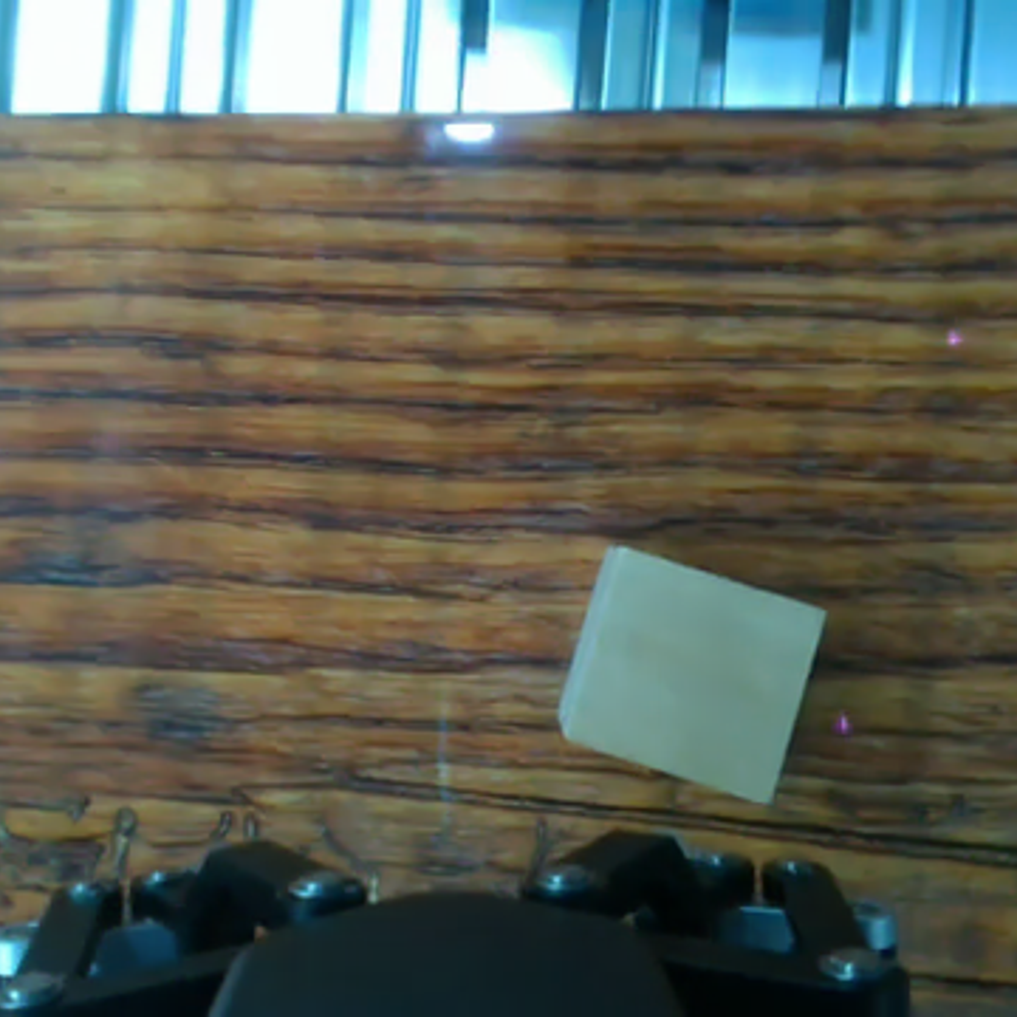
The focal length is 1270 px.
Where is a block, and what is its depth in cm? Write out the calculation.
Position in the image: (693, 659)
Edges: (581, 639), (796, 707)
Span in pixels = sqrt((796 - 581)**2 + (707 - 639)**2) = 225 px
Physical span ~ 6.4 cm
Distance = focal length * physical span / span in pixels = 1270 * 6.4 / 225 = 36.1 cm
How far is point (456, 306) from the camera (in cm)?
42.9
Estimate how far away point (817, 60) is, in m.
0.427
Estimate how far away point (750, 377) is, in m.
0.424
